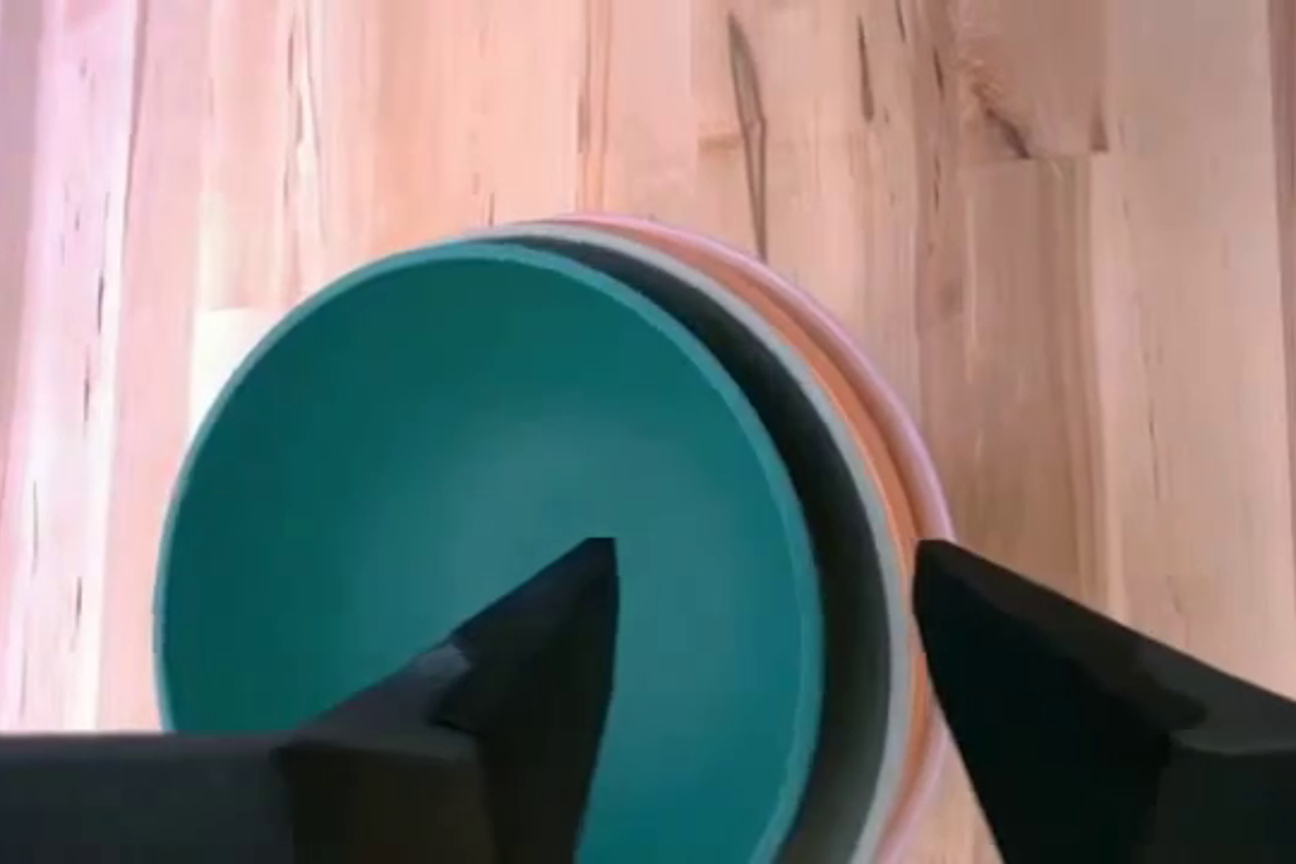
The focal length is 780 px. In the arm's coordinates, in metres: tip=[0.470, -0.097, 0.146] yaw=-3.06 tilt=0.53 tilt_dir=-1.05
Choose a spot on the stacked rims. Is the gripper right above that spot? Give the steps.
Stacked rims: at (891, 502)
Going straight down, the gripper lands at: (793, 569)
Error right in the picture ≈ 0.016 m
Error up in the picture ≈ 0.012 m
Picture right, in the arm's axes = (cos(yaw), sin(yaw)) = (cos(-3.06), sin(-3.06)) = (-0.997, -0.082)
Picture up, in the arm's axes = (-sin(yaw), cos(yaw)) = (0.082, -0.997)
Move = error right × picture right + error up × picture up = 0.016 × (-0.997, -0.082) + 0.012 × (0.082, -0.997) = (-0.015, -0.013) m
Target = tip + move = (0.470, -0.097) + (-0.015, -0.013) = (0.455, -0.110) m
Length of the move = √((-0.015)² + (-0.013)²) = 0.01985 m
Lined up (within 0.02 m)? 0.01985 < 0.02, so yes
